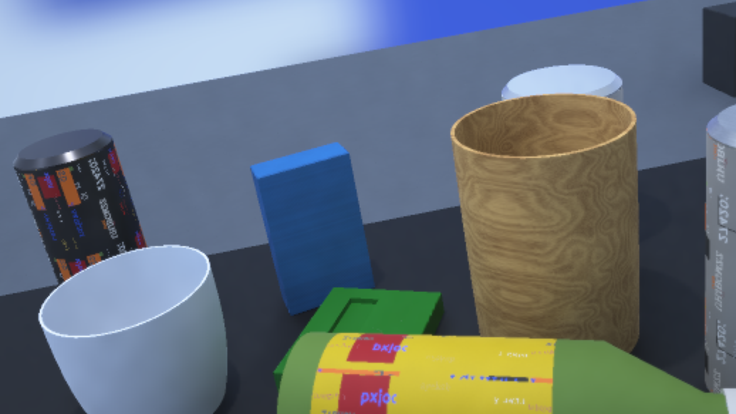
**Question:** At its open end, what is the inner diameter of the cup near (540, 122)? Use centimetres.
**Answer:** 8.6

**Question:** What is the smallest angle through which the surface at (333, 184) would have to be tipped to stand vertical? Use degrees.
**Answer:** 0

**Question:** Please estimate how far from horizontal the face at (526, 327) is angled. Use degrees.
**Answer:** 89

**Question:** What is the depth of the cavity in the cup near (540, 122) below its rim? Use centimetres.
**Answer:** 11.9

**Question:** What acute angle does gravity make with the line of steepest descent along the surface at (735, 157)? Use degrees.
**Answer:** 1

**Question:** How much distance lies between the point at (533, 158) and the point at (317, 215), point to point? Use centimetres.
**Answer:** 16.5

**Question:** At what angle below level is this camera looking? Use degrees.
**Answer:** 25

